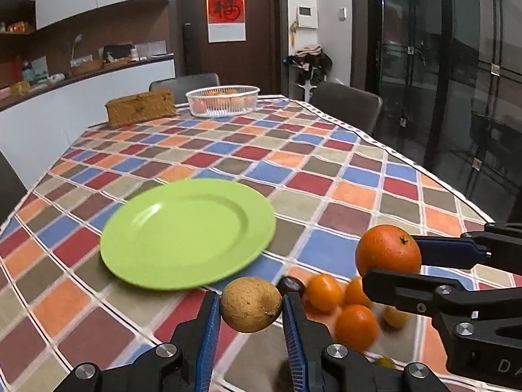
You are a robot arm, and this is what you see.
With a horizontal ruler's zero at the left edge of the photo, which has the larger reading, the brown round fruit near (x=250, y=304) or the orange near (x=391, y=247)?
The orange
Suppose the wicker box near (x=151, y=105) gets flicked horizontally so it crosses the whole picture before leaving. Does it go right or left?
Right
